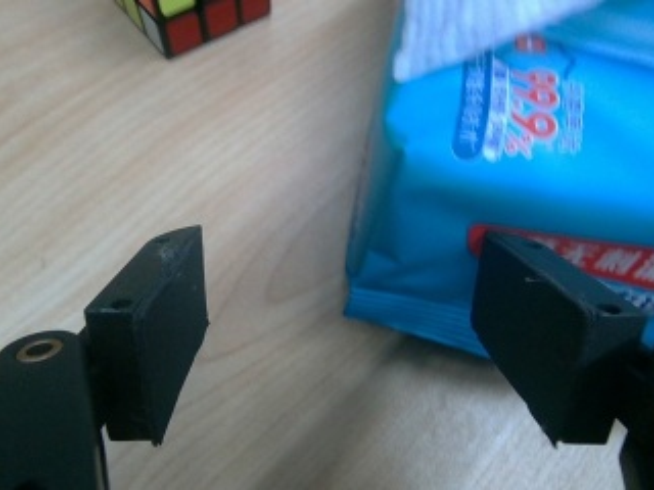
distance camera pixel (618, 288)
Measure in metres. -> It's about 0.102 metres away.
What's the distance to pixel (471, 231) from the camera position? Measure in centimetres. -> Estimated at 9.6 centimetres.
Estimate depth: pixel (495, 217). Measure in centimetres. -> Close to 9.3 centimetres.
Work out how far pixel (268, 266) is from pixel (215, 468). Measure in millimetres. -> They're about 62 millimetres apart.
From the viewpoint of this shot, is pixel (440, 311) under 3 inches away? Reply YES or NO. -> NO.
